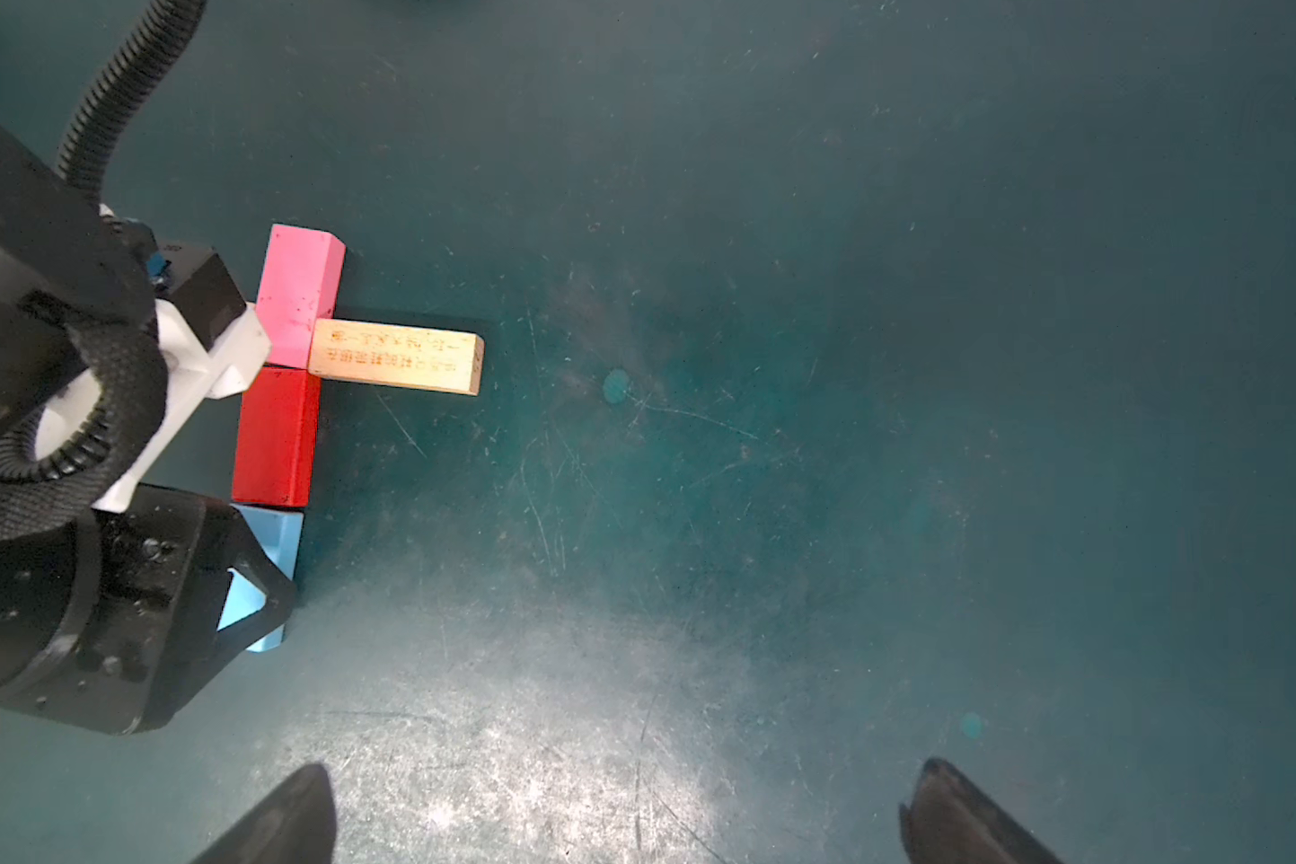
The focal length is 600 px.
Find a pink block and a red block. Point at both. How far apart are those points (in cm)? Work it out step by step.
Pink block: pixel (297, 295), depth ~ 28.2 cm
Red block: pixel (277, 435), depth ~ 28.1 cm
Offset across the image ~ 6.1 cm
Depth offset = 28.2 - 28.1 = 0.1 cm
Distance = sqrt(offset across the image**2 + depth offset**2) = sqrt(6.1**2 + 0.1**2) = 6.1 cm
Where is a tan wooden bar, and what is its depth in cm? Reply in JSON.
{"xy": [399, 358], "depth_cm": 27.8}
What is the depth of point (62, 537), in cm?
16.6
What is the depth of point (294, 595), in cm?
27.0
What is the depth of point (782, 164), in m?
0.294
